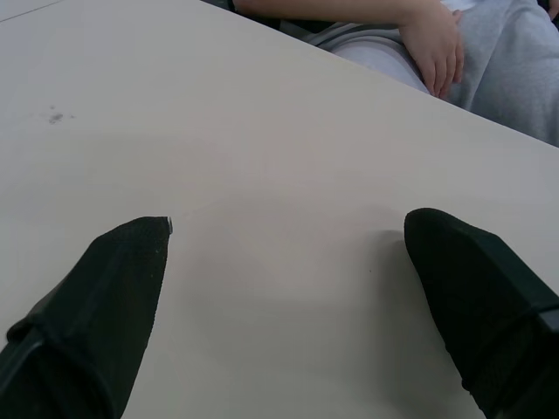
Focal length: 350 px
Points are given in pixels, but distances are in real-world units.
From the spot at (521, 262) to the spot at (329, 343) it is 4.7 cm.
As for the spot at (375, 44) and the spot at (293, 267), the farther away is the spot at (375, 44).
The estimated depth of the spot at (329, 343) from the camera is 8.8 cm.
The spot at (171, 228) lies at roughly 10.5 cm from the camera.
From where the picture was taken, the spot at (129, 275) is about 6.9 cm away.
